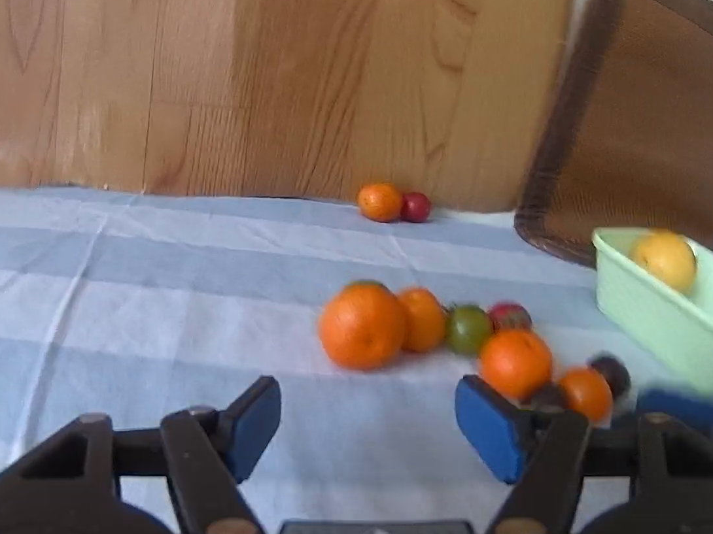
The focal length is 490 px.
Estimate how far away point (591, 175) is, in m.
0.47
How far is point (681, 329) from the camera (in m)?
0.28
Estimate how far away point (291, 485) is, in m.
0.17
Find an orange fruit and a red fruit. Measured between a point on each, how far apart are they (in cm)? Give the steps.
Orange fruit: pixel (362, 329), depth: about 22.2 cm
Red fruit: pixel (507, 314), depth: about 26.7 cm
Difference across the image: about 8.0 cm
Depth difference = 26.7 - 22.2 = 4.5 cm
Straight-line distance = sqrt(difference across the image^2 + depth difference^2) = sqrt(8.0^2 + 4.5^2) = 9.2 cm
